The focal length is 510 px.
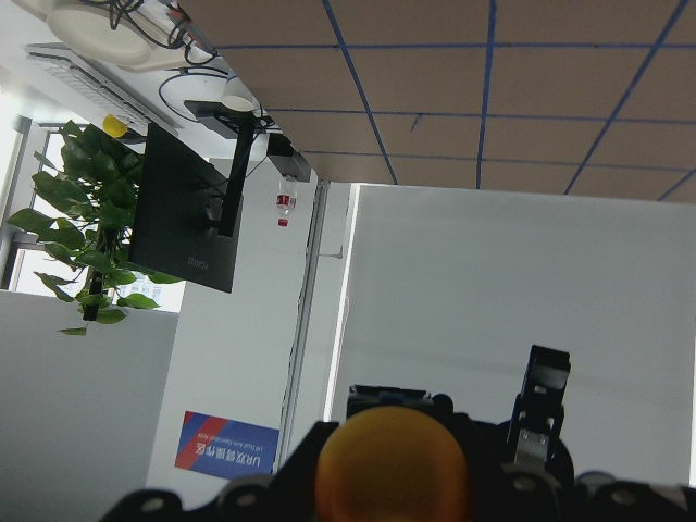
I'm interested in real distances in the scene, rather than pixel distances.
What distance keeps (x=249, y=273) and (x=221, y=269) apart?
4.482 ft

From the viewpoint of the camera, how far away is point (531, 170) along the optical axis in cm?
127.8

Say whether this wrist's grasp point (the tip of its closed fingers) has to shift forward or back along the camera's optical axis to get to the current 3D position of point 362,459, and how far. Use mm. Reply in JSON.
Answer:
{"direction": "back", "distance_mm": 33}

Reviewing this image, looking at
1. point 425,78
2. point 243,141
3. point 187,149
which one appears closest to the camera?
point 425,78

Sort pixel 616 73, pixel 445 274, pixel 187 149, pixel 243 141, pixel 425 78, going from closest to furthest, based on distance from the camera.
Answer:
pixel 616 73
pixel 425 78
pixel 187 149
pixel 243 141
pixel 445 274

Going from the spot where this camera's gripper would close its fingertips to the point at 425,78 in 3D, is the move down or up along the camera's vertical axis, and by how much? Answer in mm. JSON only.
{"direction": "up", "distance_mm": 386}

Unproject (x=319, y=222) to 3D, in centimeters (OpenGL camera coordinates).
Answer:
(-9.5, 11.8, -154.6)

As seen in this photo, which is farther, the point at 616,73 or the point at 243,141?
the point at 243,141

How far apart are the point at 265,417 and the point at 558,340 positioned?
1523 millimetres

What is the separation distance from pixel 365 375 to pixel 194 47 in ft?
6.476

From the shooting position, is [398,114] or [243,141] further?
[243,141]

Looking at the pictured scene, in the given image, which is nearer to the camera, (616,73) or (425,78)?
(616,73)

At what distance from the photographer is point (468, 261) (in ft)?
8.615

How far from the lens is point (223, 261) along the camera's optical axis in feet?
4.789

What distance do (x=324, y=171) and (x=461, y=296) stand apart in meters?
1.369

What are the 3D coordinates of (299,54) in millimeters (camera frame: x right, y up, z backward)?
(-89, 362, -887)

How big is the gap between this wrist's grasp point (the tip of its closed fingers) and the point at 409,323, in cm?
251.7

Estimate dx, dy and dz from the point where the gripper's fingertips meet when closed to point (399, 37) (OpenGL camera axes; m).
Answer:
(0.066, 0.412, -0.640)

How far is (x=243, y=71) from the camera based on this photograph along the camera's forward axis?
3.175 ft

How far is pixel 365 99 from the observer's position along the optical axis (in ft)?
3.351

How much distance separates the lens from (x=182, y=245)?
124.2 cm

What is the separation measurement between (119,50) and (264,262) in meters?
1.800

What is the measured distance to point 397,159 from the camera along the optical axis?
1316 millimetres

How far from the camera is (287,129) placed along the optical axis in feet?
4.002

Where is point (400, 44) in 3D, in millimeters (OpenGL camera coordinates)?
(82, 352, -820)

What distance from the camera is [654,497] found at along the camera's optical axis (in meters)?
0.102

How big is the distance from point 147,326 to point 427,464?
10.164 ft
